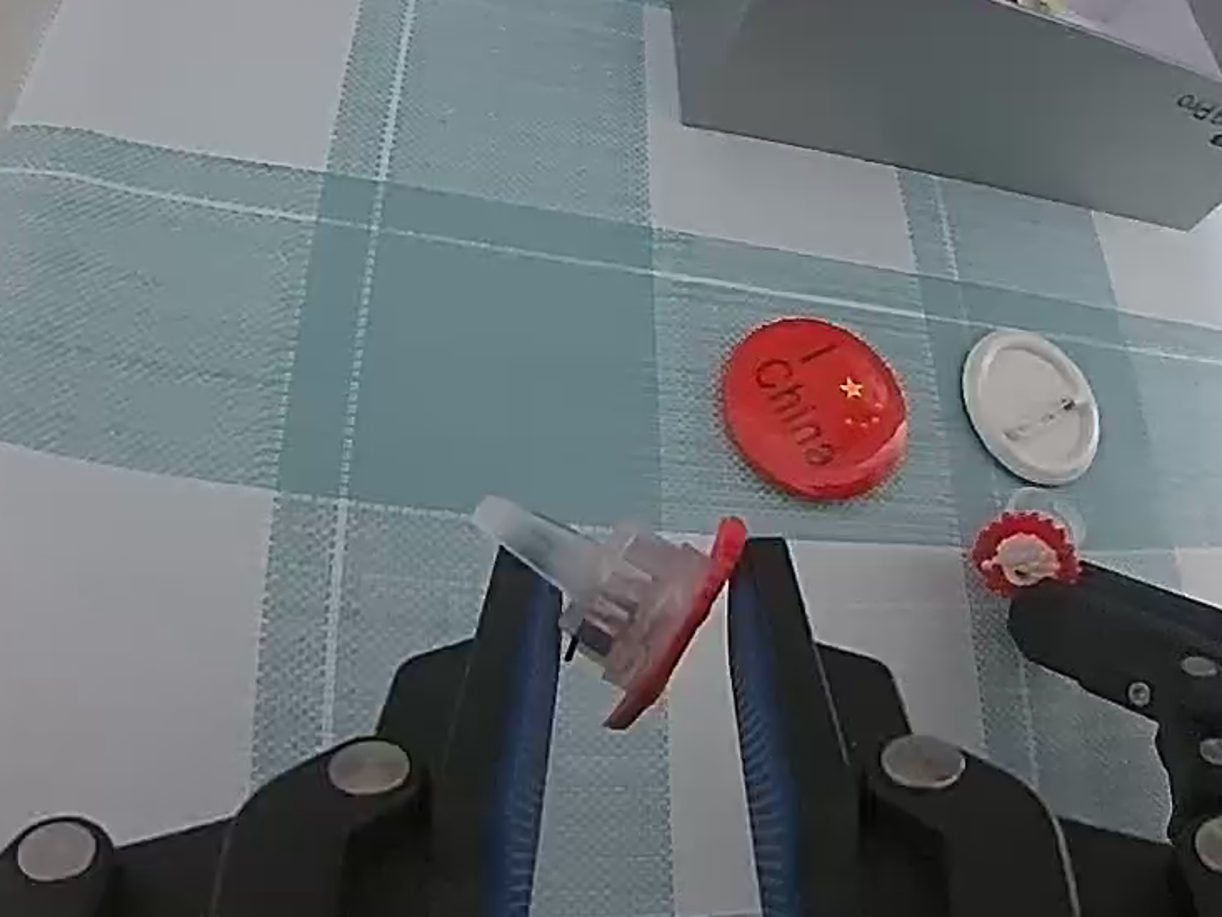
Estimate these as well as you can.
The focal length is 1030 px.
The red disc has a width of 4 cm.
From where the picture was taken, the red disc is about 22 cm away.
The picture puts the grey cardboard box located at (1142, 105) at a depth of 25 cm.
